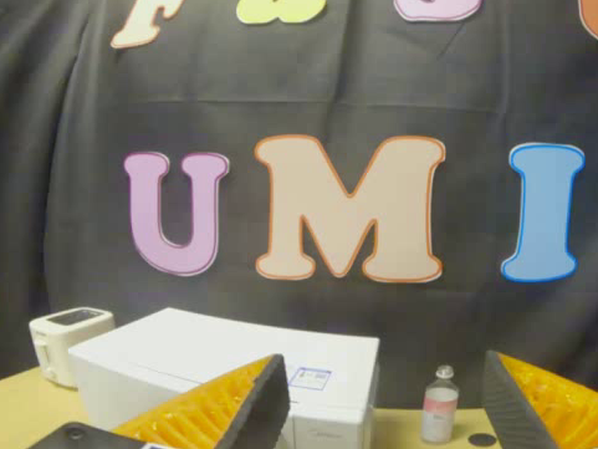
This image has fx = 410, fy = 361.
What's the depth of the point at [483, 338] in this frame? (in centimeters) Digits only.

73.8

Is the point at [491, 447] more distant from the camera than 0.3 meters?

Yes

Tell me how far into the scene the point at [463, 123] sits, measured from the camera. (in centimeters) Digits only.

71.2

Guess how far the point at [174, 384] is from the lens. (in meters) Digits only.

0.474

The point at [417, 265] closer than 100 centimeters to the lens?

Yes

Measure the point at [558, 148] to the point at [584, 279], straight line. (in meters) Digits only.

0.322

